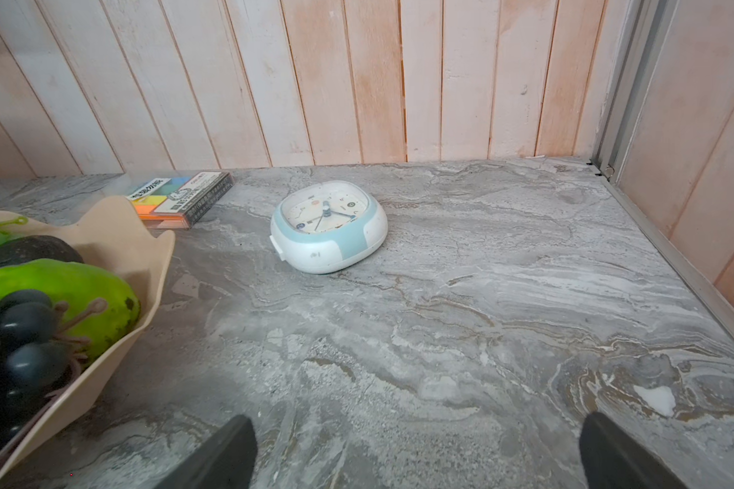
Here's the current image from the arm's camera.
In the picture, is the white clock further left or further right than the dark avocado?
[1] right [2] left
[1]
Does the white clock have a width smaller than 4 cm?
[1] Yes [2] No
[2]
